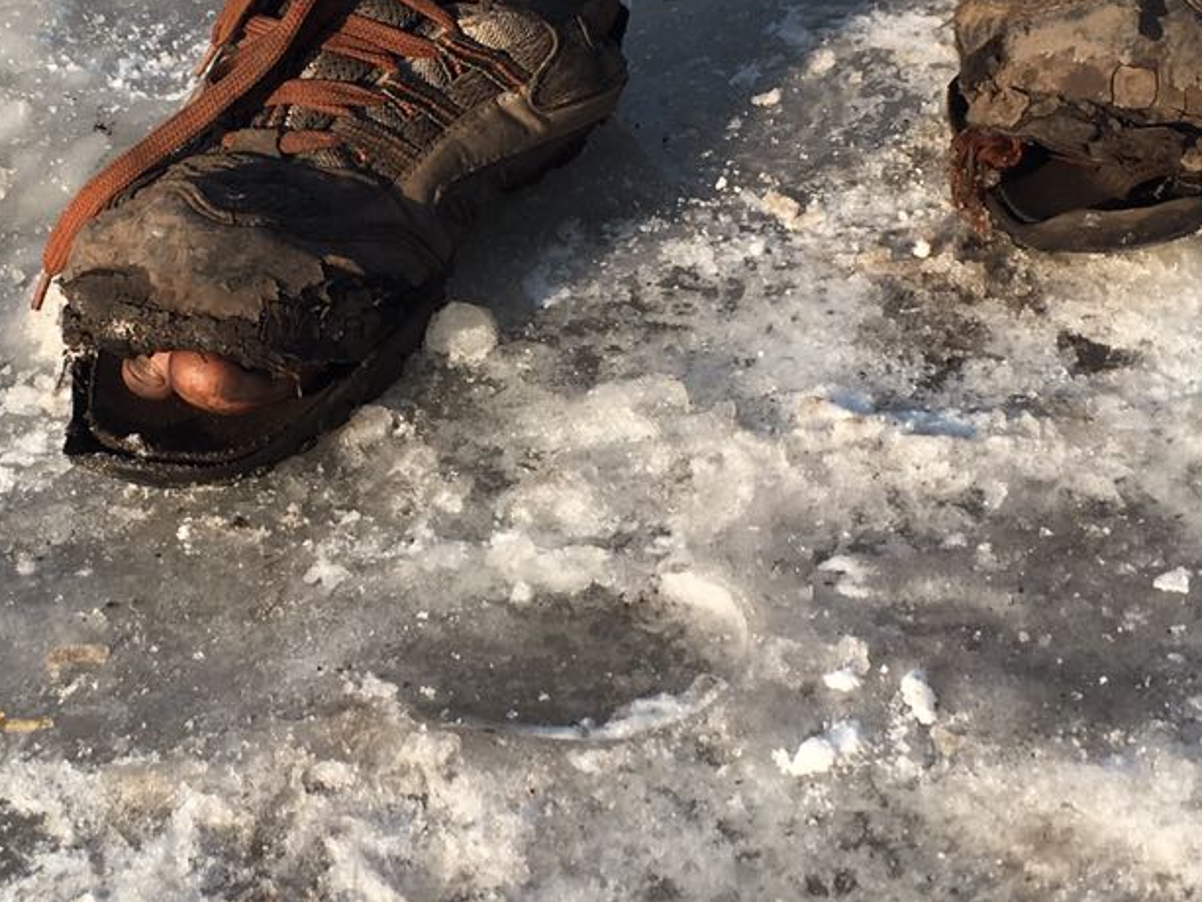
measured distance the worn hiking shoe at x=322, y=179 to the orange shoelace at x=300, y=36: 0.053 m
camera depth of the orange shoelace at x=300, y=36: 0.869 m
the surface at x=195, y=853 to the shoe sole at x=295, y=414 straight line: 0.140 m
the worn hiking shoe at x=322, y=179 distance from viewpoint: 0.842 m
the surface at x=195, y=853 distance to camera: 0.728 m
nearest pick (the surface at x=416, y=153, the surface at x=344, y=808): the surface at x=344, y=808
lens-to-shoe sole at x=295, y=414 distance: 0.814 m
